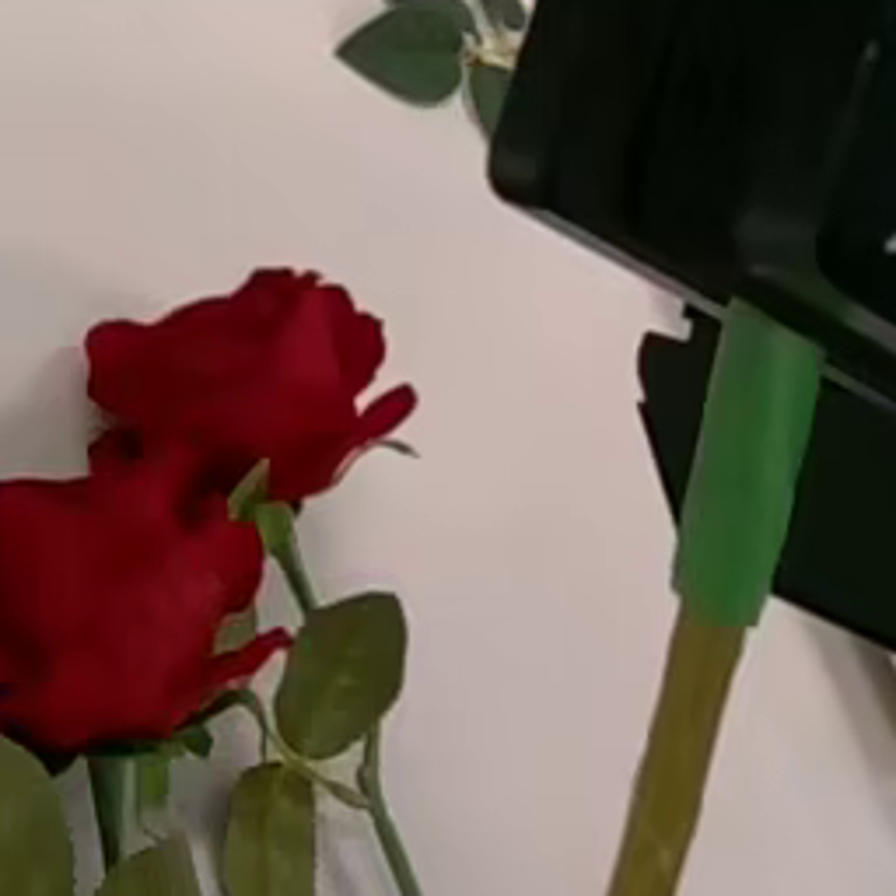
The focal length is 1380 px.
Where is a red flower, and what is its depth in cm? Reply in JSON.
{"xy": [103, 607], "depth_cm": 28.9}
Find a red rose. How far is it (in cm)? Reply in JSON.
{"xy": [285, 372], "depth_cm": 34.9}
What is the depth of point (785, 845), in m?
0.53
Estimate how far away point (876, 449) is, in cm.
11.4
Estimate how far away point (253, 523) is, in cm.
33.3
